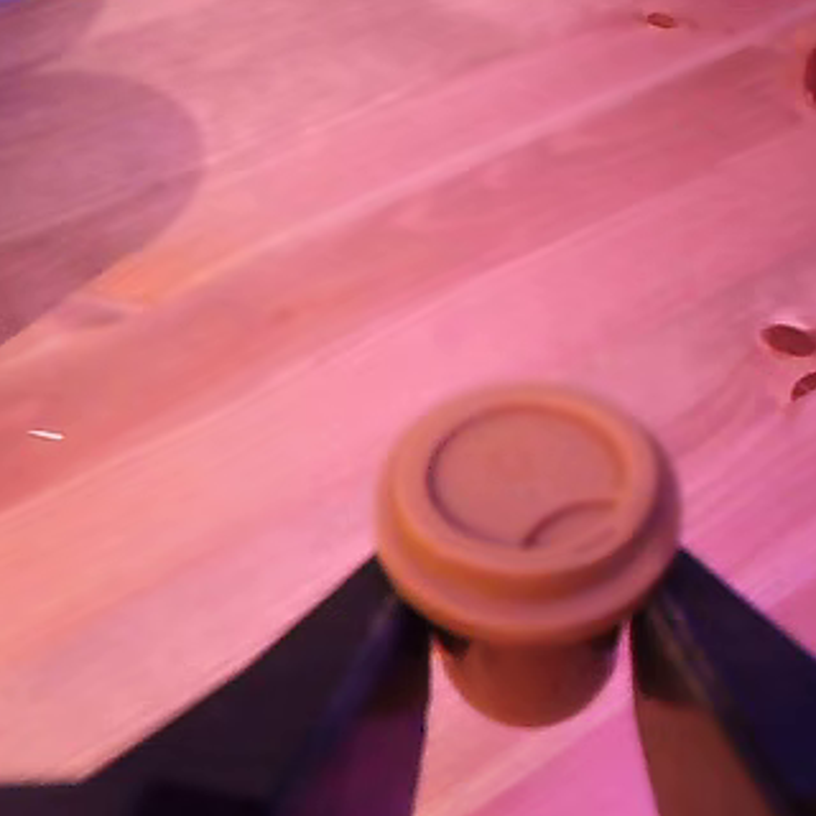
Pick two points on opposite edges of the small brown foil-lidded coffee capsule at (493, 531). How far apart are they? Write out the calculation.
Physical size ≈ 2.5 cm
Opposite edges: (386, 474), (636, 607)
Size in the image = √((636 − 386)² + (607 − 474)²) = 283 px
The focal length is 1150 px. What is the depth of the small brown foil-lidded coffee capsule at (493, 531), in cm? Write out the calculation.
Distance = focal length × physical size / size in the image = 1150 × 2.5 / 283 = 10.2 cm
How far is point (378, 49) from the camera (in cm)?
45.9
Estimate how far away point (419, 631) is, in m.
0.110
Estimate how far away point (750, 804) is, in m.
0.080
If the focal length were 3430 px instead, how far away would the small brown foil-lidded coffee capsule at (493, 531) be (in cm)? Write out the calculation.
Distance = focal length × physical size / size in the image = 3430 × 2.5 / 283 = 30.3 cm
